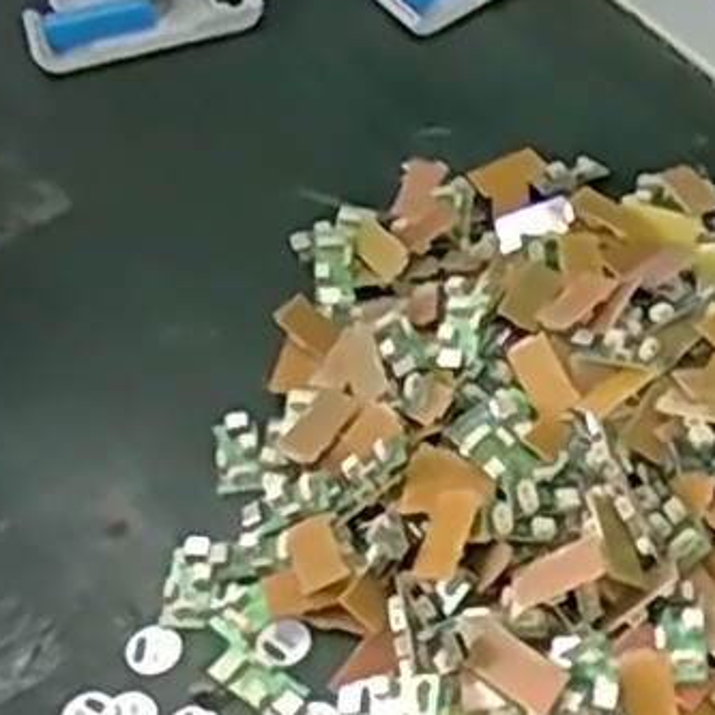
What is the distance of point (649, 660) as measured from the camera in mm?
375

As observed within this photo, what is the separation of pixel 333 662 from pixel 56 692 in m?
0.09

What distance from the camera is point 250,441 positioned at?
1.577 ft

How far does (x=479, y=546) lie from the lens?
411mm

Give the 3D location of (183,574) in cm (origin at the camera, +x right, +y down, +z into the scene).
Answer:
(-5.7, 7.2, 44.7)

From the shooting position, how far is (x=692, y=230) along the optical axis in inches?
20.31

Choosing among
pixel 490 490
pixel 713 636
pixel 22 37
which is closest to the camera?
pixel 713 636

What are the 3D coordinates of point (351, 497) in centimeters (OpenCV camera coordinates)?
(-0.2, 4.7, 44.7)

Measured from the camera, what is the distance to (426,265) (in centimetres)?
51.8

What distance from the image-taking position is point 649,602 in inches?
15.39

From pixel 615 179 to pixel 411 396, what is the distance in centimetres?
16.2

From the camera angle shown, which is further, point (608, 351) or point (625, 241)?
point (625, 241)

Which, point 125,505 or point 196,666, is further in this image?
point 125,505

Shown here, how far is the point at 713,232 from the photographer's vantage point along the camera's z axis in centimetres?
51.5

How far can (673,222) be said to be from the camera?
0.52 m

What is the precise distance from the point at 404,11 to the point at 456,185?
0.13 meters

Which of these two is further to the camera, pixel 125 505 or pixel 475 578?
pixel 125 505

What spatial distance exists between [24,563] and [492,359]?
0.571ft

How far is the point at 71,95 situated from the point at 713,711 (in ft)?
1.41

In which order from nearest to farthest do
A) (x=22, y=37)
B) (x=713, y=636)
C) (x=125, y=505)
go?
(x=713, y=636)
(x=125, y=505)
(x=22, y=37)

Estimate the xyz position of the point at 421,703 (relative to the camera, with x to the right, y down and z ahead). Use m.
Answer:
(0.019, 0.103, 0.392)

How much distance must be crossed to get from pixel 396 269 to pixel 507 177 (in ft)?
0.25

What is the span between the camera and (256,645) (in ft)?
1.40
